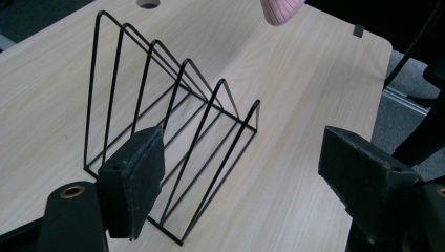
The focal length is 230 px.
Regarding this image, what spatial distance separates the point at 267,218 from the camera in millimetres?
299

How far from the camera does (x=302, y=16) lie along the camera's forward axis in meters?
0.541

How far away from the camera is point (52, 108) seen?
340 mm

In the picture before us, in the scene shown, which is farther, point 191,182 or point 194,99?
point 194,99

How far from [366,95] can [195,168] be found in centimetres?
35.4

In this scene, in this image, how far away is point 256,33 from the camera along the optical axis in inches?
19.15

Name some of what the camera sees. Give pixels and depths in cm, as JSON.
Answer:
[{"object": "rack", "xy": [173, 130], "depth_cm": 34.7}]

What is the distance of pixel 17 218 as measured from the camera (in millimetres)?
264

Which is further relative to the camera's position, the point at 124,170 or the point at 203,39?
the point at 203,39

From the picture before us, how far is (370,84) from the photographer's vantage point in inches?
17.83

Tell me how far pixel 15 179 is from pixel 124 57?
24.3 cm

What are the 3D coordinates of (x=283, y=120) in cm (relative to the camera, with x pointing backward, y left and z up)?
(-38.1, -10.2, 1.0)

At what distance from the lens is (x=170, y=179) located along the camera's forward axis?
1.010ft

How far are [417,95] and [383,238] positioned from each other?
1785 millimetres

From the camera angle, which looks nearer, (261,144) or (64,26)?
(261,144)

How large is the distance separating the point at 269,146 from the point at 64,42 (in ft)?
1.332

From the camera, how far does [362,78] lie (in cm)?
45.9

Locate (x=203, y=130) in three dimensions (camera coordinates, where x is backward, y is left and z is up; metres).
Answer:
(-0.352, 0.030, -0.007)
